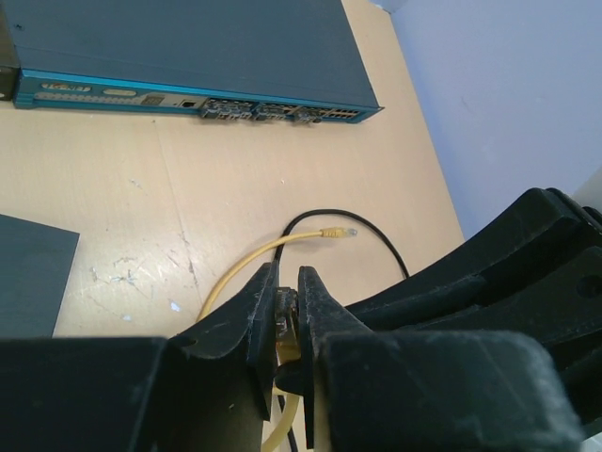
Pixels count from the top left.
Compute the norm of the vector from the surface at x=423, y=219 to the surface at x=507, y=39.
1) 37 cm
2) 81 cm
1) 37 cm
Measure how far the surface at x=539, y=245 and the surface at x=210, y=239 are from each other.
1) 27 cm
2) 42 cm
1) 27 cm
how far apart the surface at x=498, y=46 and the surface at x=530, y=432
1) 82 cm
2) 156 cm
1) 82 cm
